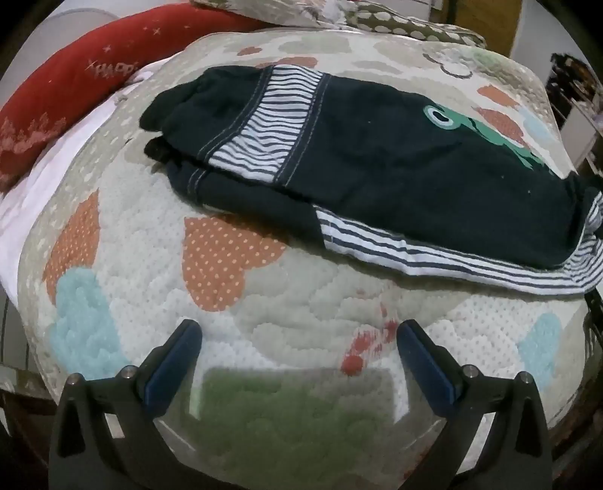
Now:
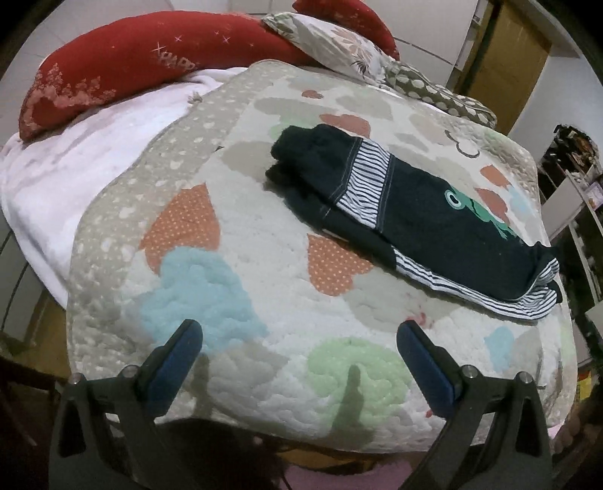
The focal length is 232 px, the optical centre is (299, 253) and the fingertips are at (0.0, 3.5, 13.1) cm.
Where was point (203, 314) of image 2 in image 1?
[85, 344]
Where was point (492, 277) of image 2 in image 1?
[522, 234]
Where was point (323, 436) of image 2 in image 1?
out of view
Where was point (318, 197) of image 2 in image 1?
[189, 160]
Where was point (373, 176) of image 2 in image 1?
[291, 106]
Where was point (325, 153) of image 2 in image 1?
[208, 98]
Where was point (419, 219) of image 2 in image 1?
[378, 150]
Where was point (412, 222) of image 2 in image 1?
[362, 156]
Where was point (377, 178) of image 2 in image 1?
[298, 106]
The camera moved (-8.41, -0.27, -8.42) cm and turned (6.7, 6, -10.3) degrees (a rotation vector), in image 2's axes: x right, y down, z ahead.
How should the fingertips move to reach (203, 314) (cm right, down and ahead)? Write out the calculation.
In image 1: (85, 344)
Lens distortion: too large to triangulate
Estimated depth ≈ 15.5 cm
Right of the camera ≈ -7.0 cm
Down from the camera ≈ 4.5 cm
Offset = (right, down, depth) - fingertips = (-7.0, 4.5, 15.5) - (0.0, 3.5, 13.1) = (-7.0, 1.0, 2.4) cm
Would closing now pinch that exact spot? no
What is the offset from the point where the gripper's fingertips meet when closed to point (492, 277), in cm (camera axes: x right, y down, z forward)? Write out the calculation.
In image 1: (522, 234)
Lens distortion: too large to triangulate
Estimated depth ≈ 20.0 cm
Right of the camera ≈ 22.5 cm
Down from the camera ≈ 2.8 cm
Offset = (right, down, depth) - fingertips = (22.5, 2.8, 20.0) - (0.0, 3.5, 13.1) = (22.5, -0.7, 6.9) cm
Would closing now pinch that exact spot? no
